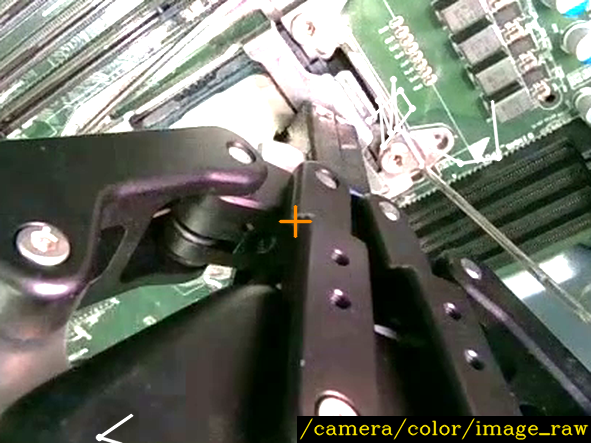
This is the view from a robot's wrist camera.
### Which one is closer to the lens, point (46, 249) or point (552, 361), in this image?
point (46, 249)

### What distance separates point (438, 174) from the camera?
17.6 centimetres

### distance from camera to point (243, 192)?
11.8 centimetres

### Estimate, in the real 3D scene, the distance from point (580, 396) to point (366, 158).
8.7 centimetres

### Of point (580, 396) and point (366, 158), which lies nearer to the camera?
point (580, 396)

